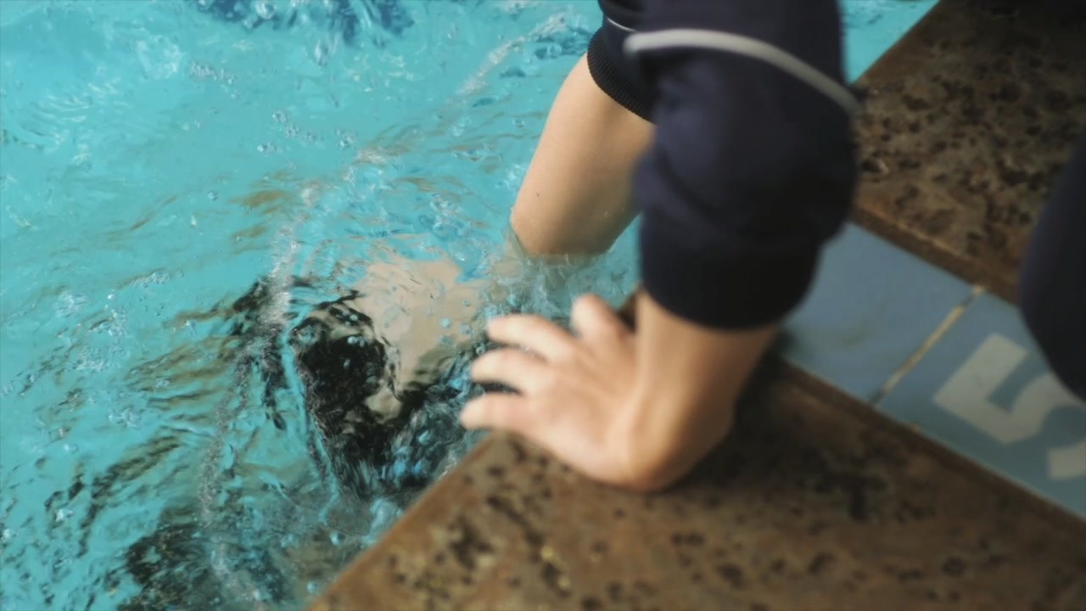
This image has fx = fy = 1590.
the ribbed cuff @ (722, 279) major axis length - 100 millimeters
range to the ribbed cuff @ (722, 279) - 949 millimeters
